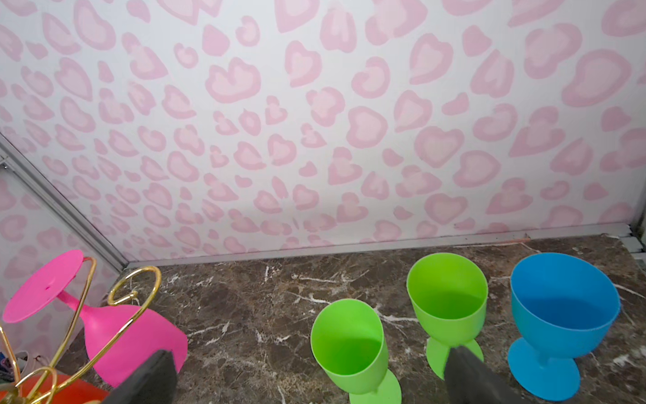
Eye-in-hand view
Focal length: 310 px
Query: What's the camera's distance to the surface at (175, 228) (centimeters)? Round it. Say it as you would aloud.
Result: seventy-six centimetres
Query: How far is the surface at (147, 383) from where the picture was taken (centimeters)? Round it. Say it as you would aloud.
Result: eight centimetres
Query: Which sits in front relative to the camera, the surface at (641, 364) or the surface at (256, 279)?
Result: the surface at (641, 364)
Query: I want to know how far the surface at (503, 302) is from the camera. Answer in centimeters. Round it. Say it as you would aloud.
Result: forty-nine centimetres
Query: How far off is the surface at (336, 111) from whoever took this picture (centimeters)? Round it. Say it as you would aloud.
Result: forty-nine centimetres
